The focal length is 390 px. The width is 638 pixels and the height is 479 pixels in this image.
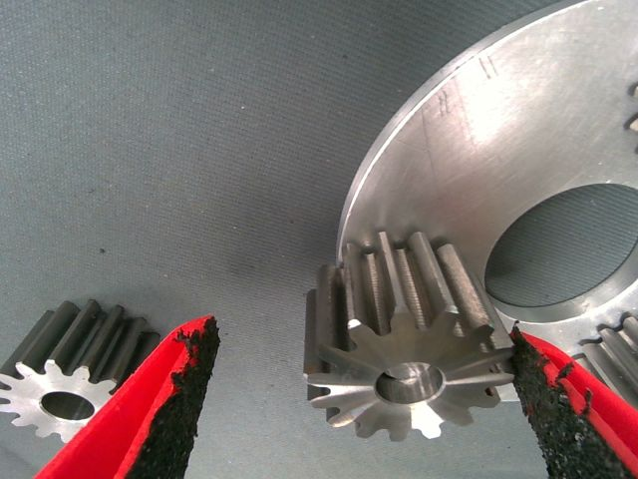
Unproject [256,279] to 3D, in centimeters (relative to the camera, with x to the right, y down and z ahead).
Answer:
(-2.2, 1.1, 12.5)

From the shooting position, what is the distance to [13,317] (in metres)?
0.13

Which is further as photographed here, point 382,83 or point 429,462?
point 429,462

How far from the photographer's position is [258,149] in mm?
101

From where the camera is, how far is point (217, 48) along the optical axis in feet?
0.29

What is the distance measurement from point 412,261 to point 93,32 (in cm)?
8.9

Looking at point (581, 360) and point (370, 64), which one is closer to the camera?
point (370, 64)

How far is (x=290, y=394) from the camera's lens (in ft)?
0.53

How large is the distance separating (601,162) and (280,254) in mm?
90

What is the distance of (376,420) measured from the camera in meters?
0.10

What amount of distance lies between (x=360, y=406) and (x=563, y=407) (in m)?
0.04

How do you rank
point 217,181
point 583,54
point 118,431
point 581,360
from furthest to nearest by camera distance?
1. point 581,360
2. point 217,181
3. point 583,54
4. point 118,431

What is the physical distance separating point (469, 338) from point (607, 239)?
0.07 meters

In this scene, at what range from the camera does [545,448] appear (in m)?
0.08

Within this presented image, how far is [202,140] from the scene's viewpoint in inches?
3.88

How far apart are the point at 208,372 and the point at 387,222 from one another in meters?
0.06

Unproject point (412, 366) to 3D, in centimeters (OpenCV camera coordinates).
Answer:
(2.0, 2.8, 9.0)

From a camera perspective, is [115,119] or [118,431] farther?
[115,119]

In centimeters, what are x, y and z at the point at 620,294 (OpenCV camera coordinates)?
(9.5, 1.6, 12.4)

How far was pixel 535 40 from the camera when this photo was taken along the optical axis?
0.273ft

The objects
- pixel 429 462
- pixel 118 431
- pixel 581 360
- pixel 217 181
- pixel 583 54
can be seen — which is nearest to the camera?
pixel 118 431

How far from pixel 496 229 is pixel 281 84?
0.07 meters

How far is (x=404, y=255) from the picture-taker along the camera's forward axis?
0.327 ft
